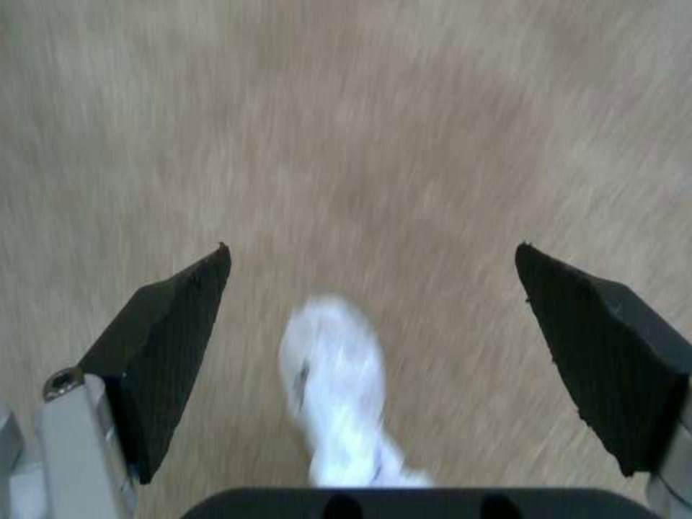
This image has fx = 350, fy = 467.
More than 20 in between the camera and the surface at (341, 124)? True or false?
false
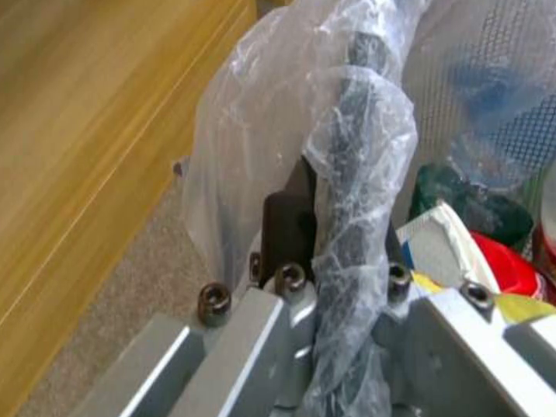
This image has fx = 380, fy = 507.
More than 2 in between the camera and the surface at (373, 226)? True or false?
true
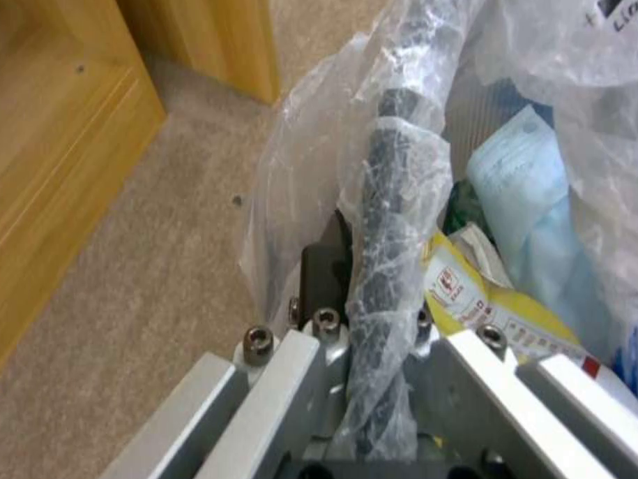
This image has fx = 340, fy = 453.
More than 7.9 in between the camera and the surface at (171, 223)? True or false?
true
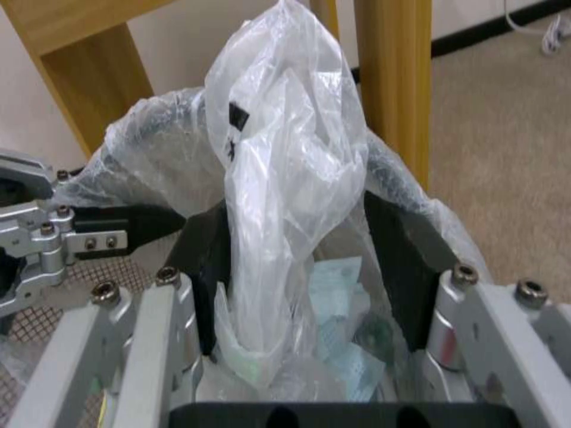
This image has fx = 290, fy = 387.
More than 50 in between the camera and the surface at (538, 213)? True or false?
false
